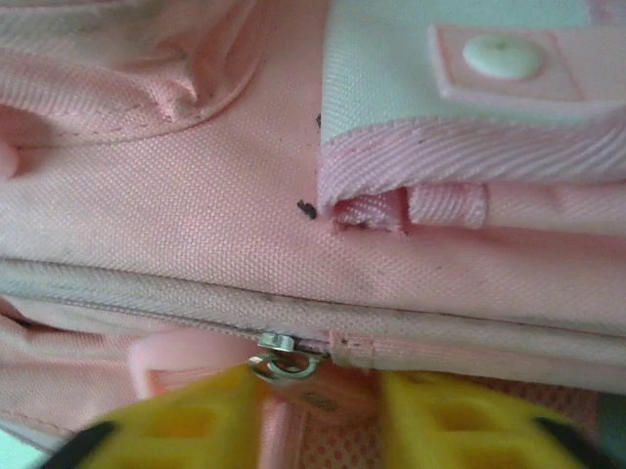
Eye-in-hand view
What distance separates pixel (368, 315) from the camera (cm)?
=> approx. 6.6 centimetres
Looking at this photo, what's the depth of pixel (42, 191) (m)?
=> approx. 0.074 metres
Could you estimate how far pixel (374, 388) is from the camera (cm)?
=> approx. 8.7 centimetres
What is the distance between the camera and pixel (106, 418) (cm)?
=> approx. 6.6 centimetres
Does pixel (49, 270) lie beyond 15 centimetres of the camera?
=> no
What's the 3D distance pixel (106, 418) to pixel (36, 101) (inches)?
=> approx. 2.3 inches
